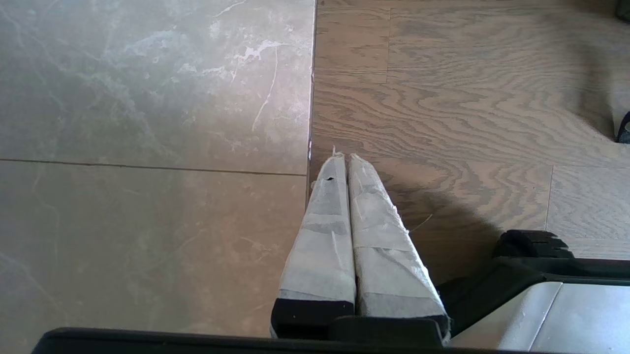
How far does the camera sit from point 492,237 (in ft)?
1.927

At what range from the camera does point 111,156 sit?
1.934 feet

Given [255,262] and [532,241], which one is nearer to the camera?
[532,241]

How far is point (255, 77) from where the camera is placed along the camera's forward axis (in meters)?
0.569

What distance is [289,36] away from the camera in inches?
22.10

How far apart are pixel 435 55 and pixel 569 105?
0.827 ft

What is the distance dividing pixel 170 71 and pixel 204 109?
93mm

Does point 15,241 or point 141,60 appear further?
point 15,241

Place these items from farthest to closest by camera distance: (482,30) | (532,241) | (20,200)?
(20,200) > (482,30) > (532,241)

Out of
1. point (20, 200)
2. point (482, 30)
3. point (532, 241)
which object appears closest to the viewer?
point (532, 241)

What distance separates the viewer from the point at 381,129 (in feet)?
1.884

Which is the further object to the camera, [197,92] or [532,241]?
[197,92]

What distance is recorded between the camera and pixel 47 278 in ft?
2.095

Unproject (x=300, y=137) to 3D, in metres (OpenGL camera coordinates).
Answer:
(-0.028, 0.079, -0.577)

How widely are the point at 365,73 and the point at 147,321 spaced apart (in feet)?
2.078

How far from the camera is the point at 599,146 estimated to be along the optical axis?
0.562 meters

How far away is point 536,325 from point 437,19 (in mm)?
486

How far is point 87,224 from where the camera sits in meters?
0.611

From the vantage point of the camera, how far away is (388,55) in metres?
0.560

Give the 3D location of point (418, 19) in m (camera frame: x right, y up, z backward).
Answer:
(0.178, 0.283, -0.551)

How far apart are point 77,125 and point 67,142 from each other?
40mm

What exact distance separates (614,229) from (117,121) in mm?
935

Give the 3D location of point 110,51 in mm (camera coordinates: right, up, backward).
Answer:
(-375, 235, -571)
